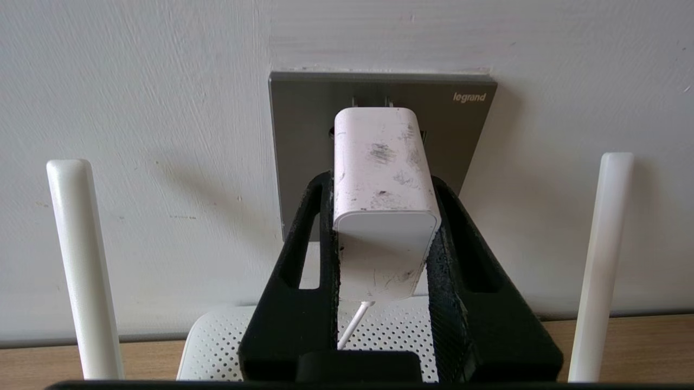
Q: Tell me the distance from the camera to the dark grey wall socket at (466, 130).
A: Roughly 14.8 cm
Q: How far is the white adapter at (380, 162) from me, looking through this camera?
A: Roughly 10.7 cm
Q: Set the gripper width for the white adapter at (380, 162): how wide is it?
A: Roughly 2.9 cm
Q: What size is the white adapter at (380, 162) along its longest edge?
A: Roughly 6.8 cm
